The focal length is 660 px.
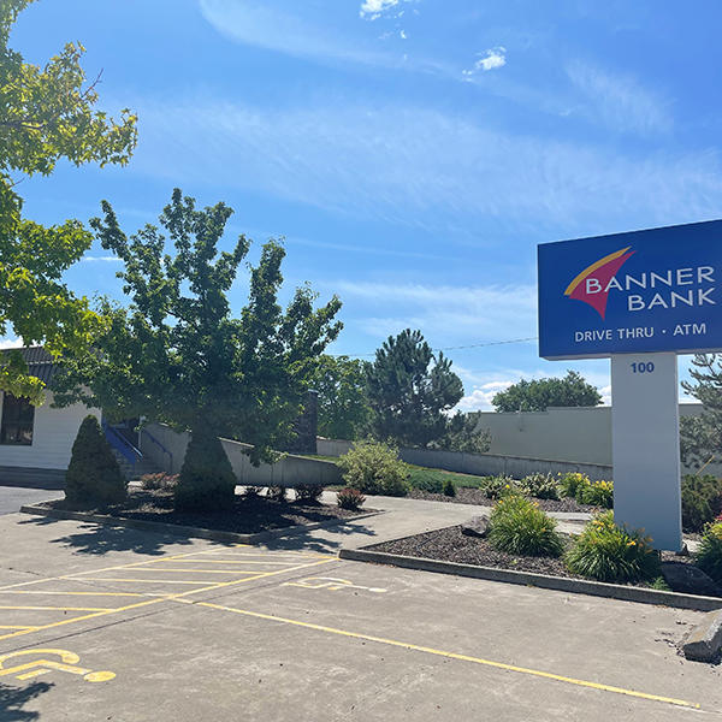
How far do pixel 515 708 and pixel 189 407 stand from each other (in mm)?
11473

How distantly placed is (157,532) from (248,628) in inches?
296

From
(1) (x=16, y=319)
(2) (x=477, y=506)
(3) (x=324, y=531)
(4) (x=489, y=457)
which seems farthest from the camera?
(4) (x=489, y=457)

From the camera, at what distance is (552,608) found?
8.74 metres

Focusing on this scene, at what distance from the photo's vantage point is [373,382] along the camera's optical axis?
42438mm

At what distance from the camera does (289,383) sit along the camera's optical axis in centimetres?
1630

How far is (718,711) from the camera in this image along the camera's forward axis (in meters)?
5.36

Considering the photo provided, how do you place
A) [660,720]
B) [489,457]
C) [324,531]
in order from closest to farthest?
[660,720], [324,531], [489,457]

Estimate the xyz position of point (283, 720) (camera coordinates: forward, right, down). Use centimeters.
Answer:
(505, -60, 277)

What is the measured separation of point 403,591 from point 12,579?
5.88 m

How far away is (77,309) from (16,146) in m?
1.84

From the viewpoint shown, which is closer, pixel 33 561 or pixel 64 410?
pixel 33 561

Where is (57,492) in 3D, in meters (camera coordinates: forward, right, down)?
(20.53, -9.51, 4.12)

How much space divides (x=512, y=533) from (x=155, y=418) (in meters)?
8.83

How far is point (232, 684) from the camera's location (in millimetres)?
5746

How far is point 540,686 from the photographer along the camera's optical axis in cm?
586

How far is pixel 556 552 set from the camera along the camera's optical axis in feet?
37.9

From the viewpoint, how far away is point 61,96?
723cm

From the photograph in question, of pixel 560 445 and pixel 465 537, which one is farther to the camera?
pixel 560 445

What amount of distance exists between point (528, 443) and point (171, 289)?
1444 inches

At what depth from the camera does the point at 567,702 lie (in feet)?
18.1

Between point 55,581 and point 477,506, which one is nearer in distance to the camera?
point 55,581

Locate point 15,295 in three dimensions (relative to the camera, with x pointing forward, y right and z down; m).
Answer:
(6.57, -3.46, -0.66)
